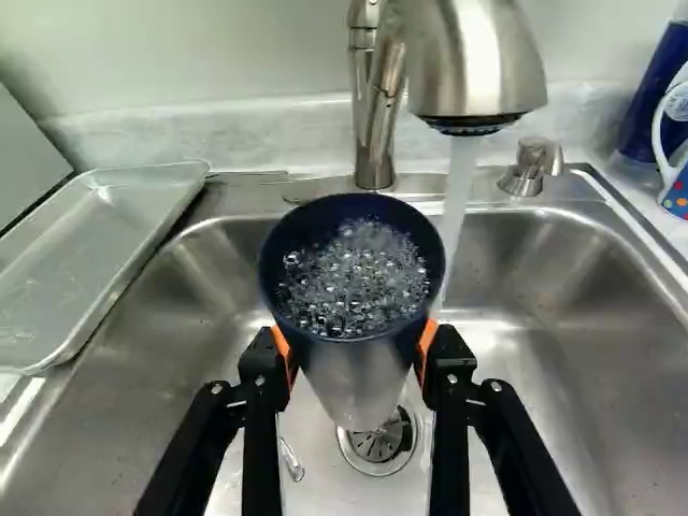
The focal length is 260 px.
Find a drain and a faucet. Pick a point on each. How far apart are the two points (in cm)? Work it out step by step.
Drain: pixel (378, 452), depth ~ 34.7 cm
Faucet: pixel (467, 54), depth ~ 9.2 cm
Difference in the image plane ~ 32.6 cm
Depth difference = 34.7 - 9.2 = 25.5 cm
Straight-line distance = sqrt(difference in the image plane**2 + depth difference**2) = sqrt(32.6**2 + 25.5**2) = 41.4 cm
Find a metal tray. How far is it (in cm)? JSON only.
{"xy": [72, 255], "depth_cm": 30.8}
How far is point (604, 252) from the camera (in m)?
0.286
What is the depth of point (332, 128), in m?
0.377
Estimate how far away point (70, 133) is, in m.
0.394
